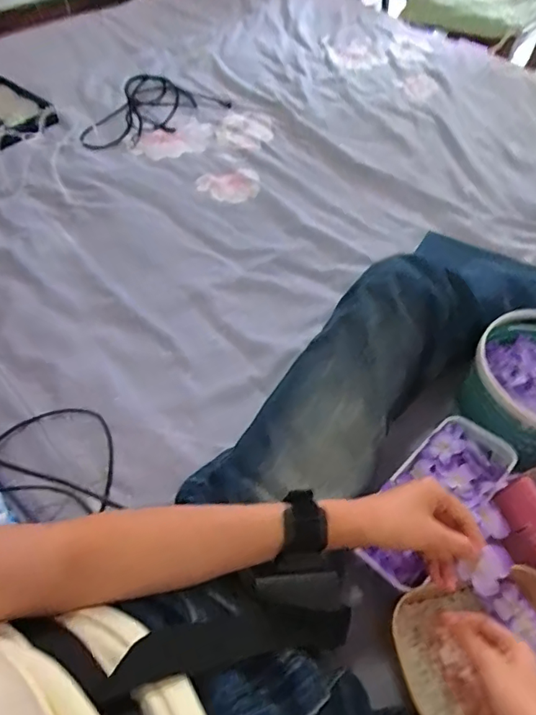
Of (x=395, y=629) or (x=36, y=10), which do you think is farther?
(x=36, y=10)

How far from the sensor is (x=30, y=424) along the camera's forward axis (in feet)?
2.01

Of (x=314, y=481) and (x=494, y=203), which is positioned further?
(x=494, y=203)

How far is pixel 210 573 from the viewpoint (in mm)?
390

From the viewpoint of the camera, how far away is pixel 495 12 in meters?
1.39

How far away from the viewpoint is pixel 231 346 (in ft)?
2.33

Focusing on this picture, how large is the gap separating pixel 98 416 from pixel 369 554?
370 mm

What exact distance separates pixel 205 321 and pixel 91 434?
227 millimetres

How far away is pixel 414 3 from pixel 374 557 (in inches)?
63.86

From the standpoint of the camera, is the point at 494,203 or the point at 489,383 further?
the point at 494,203

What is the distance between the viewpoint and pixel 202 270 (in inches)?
30.57

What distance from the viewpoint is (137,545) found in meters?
0.36

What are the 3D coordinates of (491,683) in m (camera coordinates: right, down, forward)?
(0.173, 0.252, 0.382)

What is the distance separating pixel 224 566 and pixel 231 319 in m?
0.42

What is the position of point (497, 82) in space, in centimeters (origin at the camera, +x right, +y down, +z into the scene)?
(55.3, -66.3, 119.0)

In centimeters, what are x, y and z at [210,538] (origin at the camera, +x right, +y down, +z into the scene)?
(-4.5, 14.0, 38.3)

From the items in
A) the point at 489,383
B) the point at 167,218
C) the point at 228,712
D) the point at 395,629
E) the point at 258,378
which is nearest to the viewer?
the point at 228,712

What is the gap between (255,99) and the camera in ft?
3.66

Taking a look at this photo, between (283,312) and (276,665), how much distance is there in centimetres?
51.1

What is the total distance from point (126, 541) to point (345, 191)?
0.77m

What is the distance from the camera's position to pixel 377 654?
49.9 centimetres

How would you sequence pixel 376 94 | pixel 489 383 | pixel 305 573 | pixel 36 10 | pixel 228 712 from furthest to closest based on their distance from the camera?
pixel 36 10, pixel 376 94, pixel 489 383, pixel 305 573, pixel 228 712

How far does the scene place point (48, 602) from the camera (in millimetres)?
332
